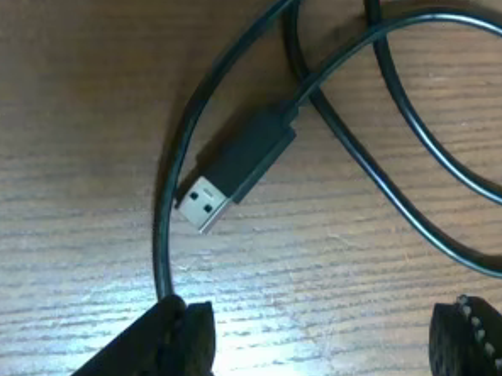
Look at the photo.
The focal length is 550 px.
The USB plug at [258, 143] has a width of 1.5 centimetres.
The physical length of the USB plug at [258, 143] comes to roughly 4.2 centimetres.
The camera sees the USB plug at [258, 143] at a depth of 16.0 centimetres.
